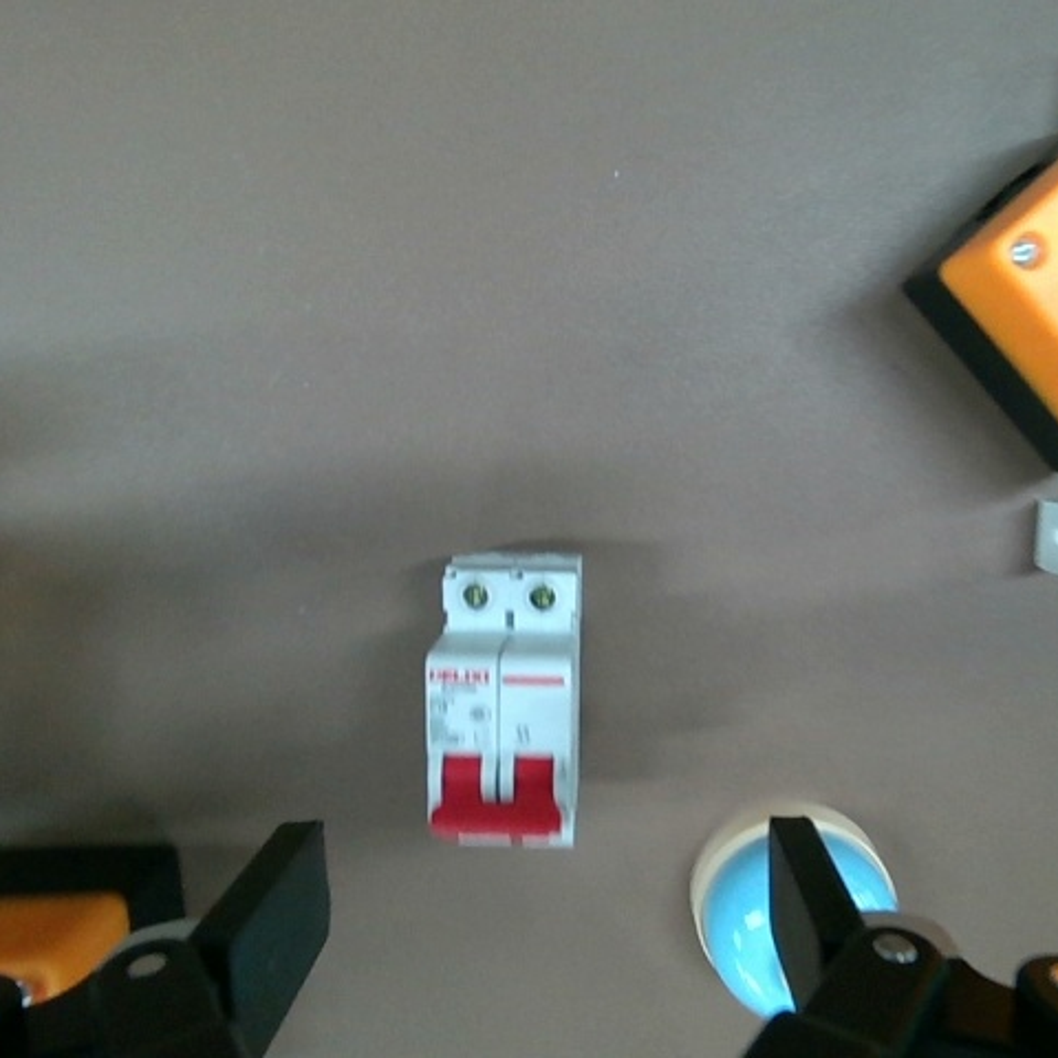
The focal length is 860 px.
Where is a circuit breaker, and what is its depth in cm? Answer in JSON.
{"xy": [505, 697], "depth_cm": 20.5}
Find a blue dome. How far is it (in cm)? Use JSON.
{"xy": [741, 937], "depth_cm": 24.7}
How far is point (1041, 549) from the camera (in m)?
0.26
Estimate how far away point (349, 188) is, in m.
0.25
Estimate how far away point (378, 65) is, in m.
0.24
